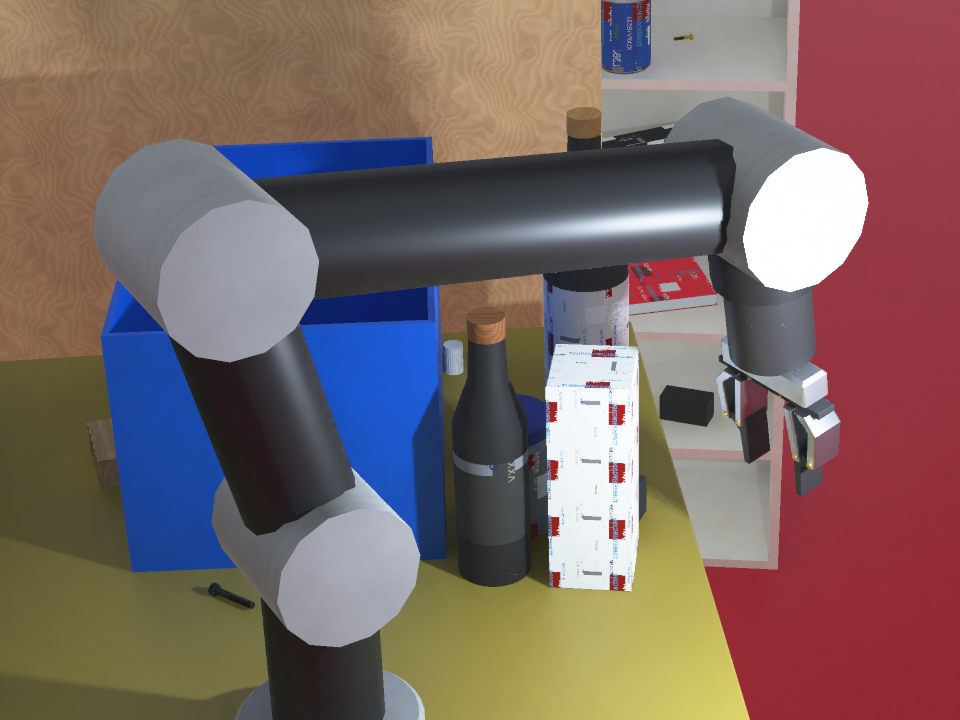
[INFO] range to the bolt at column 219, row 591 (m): 1.71
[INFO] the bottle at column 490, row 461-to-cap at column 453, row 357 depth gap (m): 0.36
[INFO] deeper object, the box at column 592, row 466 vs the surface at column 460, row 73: surface at column 460, row 73
